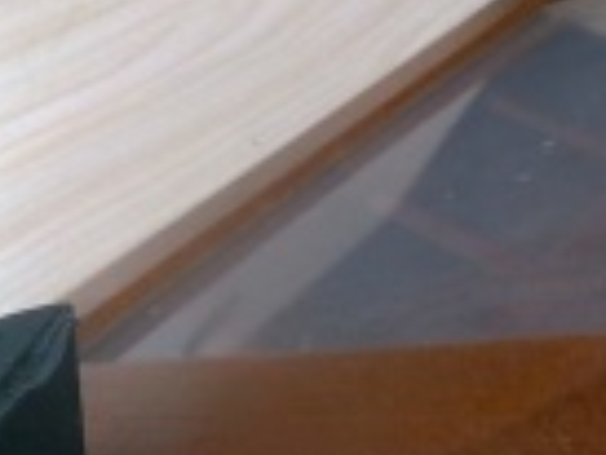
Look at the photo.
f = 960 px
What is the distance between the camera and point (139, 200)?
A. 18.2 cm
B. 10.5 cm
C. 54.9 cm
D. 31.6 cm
D

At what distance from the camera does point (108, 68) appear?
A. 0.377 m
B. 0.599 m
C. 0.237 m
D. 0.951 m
A

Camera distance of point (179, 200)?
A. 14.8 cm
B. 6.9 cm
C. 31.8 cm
C

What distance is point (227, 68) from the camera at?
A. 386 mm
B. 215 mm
A

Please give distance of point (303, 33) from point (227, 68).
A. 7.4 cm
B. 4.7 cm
B

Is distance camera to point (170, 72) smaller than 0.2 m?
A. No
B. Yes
A

